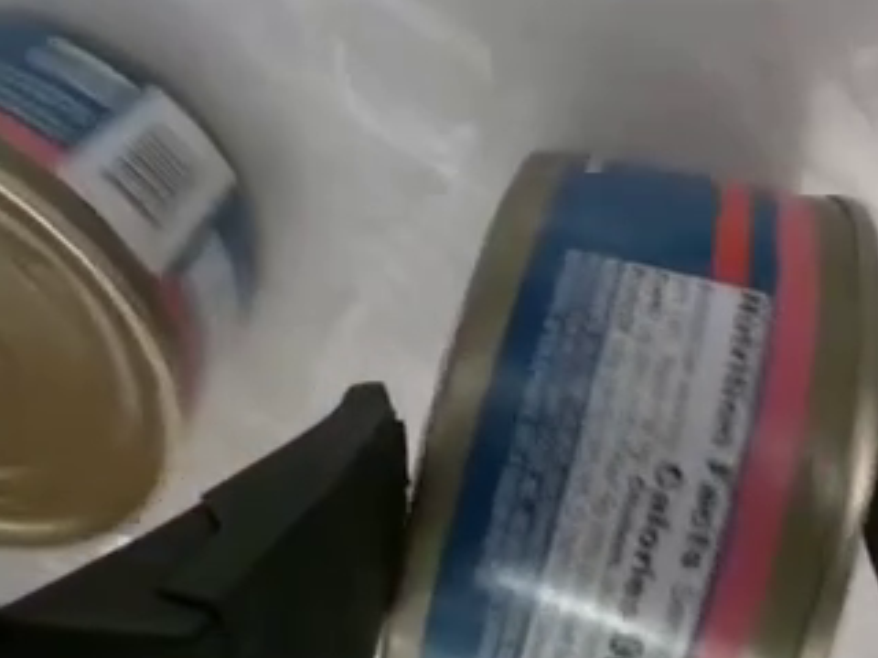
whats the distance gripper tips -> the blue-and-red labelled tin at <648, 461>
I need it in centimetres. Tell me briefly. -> Measured at the fingertips, my distance to the blue-and-red labelled tin at <648, 461> is 1.8 centimetres.
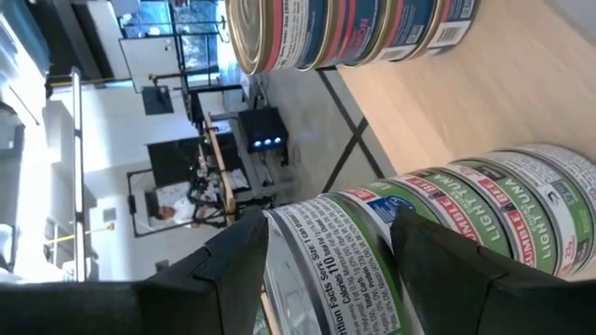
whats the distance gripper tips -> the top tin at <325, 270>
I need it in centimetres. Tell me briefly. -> Measured at the fingertips, my distance to the top tin at <325, 270> is 1.6 centimetres.
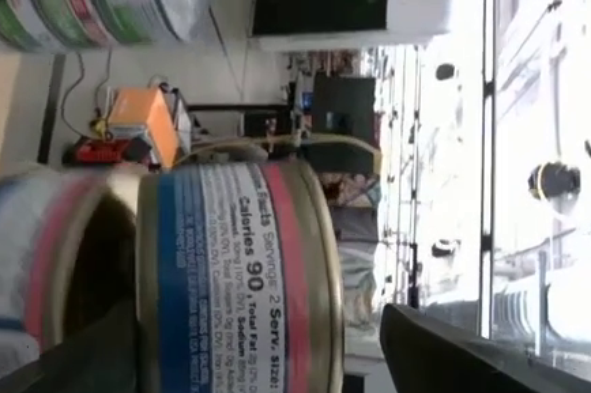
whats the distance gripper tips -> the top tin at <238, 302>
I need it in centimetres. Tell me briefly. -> Measured at the fingertips, my distance to the top tin at <238, 302> is 2.1 centimetres.
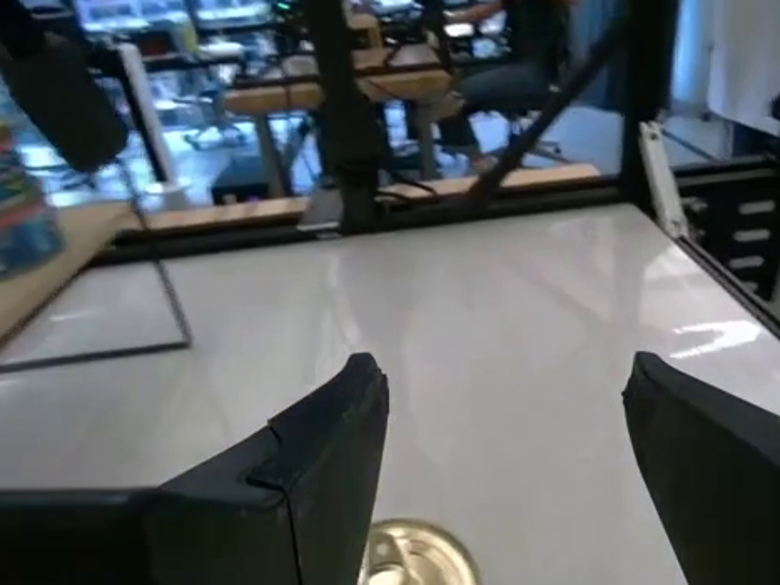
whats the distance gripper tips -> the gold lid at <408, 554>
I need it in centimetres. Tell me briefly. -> Measured at the fingertips, my distance to the gold lid at <408, 554> is 19.0 centimetres.
